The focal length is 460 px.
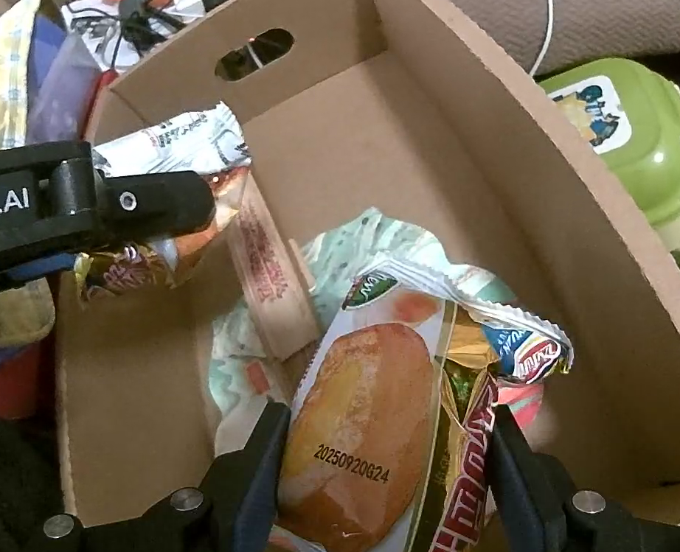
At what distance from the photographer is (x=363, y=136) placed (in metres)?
0.323

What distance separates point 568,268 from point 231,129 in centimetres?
14.7

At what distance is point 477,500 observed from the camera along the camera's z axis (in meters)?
0.089

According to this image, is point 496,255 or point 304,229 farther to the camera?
point 304,229

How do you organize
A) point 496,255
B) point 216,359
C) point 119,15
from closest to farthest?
point 496,255 → point 216,359 → point 119,15

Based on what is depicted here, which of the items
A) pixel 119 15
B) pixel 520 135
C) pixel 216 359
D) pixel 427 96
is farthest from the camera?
pixel 119 15

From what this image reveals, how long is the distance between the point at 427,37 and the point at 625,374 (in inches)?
8.03

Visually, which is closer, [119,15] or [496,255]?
[496,255]

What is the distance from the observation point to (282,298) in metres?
0.274

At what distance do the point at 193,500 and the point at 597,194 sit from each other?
0.446 ft

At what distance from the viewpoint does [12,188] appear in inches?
2.73

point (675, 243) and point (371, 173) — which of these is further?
point (675, 243)

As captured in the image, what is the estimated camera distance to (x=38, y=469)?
0.519ft

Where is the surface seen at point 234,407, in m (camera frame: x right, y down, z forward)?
(-0.064, 0.078, 0.259)

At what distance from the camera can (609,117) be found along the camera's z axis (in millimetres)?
350

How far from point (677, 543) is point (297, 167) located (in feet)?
1.053

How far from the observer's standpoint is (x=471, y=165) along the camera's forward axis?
0.904 feet

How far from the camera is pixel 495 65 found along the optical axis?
0.162 metres

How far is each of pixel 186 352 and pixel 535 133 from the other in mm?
238

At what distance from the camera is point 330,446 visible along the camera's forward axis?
0.095m

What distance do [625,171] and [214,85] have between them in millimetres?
359

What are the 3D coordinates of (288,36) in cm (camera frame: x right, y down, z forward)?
(-4.8, -20.0, 34.2)

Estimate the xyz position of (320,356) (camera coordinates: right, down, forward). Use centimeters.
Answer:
(-0.5, 2.1, 11.9)
